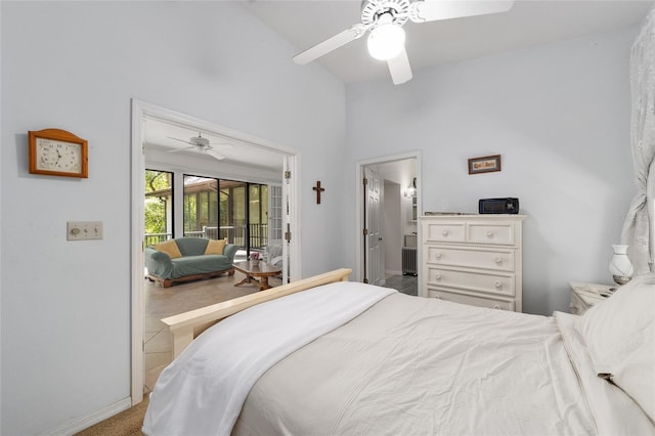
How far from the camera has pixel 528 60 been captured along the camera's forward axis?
271cm

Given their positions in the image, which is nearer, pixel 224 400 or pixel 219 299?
pixel 224 400

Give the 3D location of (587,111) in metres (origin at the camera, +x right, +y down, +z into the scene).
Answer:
(2.38, -0.98, 2.45)

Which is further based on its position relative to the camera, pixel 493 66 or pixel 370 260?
pixel 370 260

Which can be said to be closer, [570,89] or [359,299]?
[359,299]

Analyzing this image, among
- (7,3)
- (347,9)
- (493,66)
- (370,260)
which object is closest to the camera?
(7,3)

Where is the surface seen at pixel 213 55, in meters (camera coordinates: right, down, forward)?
(-0.93, -1.32, 2.19)

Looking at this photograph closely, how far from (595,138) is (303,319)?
304 cm

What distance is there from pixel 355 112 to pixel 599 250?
2993 mm

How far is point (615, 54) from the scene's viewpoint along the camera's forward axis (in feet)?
7.79

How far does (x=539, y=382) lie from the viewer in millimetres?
841

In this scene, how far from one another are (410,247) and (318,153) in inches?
134

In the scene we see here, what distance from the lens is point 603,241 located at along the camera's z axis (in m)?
2.39

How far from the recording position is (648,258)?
2012 millimetres

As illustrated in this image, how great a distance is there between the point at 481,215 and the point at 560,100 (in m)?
1.37

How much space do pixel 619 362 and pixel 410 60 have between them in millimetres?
3203

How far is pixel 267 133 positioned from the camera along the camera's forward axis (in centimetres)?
268

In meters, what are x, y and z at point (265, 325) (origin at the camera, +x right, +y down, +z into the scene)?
(-0.26, 0.45, 1.13)

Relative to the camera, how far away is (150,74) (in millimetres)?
1811

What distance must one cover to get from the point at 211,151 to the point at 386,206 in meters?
3.70

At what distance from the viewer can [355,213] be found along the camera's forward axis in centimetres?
367

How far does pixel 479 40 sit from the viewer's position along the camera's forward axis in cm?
267

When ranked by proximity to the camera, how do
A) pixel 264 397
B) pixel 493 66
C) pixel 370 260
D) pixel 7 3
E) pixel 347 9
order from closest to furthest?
pixel 264 397
pixel 7 3
pixel 347 9
pixel 493 66
pixel 370 260
